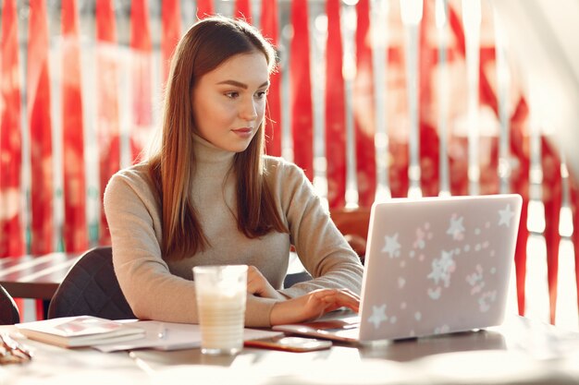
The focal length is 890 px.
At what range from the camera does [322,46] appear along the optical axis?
3.85 m

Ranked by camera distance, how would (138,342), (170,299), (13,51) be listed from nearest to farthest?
(138,342), (170,299), (13,51)

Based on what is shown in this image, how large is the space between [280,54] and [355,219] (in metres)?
1.16

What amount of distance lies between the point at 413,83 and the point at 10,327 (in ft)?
8.88

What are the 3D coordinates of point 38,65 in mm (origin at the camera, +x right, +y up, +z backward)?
(-1043, 530, -3695)

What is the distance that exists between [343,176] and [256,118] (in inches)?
79.8

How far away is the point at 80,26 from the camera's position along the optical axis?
12.3 ft

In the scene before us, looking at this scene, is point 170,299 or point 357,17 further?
point 357,17

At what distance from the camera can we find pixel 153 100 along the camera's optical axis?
12.3 ft

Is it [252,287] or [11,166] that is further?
[11,166]

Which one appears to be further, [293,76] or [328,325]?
[293,76]

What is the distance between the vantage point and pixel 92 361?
1179mm

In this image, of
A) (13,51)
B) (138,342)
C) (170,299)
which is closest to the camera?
(138,342)

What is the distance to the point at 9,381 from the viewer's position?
41.5 inches

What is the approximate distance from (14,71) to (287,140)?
1.18 m

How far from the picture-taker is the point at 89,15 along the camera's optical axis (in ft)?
12.4

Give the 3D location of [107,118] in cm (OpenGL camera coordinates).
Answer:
(-76, 31, -372)

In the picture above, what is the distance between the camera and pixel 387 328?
128cm

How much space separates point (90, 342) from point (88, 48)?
8.76 ft

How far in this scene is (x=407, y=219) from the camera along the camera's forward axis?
1.24 meters

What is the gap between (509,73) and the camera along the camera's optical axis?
12.5 ft

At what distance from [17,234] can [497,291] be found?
2.73 meters

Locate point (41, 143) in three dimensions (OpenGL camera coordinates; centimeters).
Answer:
(-104, 20, -371)
